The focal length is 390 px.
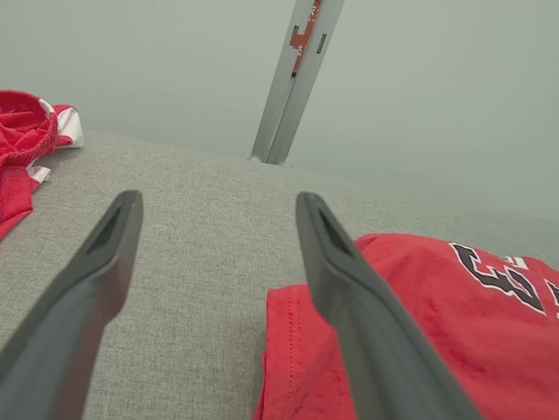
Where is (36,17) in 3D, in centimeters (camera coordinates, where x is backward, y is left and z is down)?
(-57.5, 41.1, -33.1)

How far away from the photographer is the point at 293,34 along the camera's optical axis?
67.9cm

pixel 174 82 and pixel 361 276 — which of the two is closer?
pixel 361 276

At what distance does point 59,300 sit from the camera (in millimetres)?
64

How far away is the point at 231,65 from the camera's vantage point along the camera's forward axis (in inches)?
27.01

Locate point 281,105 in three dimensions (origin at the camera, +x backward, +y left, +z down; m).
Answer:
(-0.747, -0.004, -0.203)

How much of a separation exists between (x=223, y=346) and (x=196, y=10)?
1.921 ft

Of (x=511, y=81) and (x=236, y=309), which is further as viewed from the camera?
(x=511, y=81)

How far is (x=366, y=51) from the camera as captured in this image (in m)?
0.72

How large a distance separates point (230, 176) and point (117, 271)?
338 mm

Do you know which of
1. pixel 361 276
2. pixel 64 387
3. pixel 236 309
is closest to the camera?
pixel 64 387

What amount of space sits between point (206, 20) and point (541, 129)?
2.349 feet

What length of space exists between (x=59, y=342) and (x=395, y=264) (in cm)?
23.1

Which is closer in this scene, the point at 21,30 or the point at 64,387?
the point at 64,387

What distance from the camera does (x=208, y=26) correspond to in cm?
64.3

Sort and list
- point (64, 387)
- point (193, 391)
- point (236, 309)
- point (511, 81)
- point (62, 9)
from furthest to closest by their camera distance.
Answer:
1. point (511, 81)
2. point (62, 9)
3. point (236, 309)
4. point (193, 391)
5. point (64, 387)

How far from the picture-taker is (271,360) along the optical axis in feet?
0.64

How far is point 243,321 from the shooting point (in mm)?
252

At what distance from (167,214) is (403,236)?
181mm

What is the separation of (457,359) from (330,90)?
1.938ft

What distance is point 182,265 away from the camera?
10.72 inches

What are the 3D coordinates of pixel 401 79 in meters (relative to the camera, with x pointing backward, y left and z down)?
(-0.763, -0.226, -0.246)

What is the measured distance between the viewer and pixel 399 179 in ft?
2.90
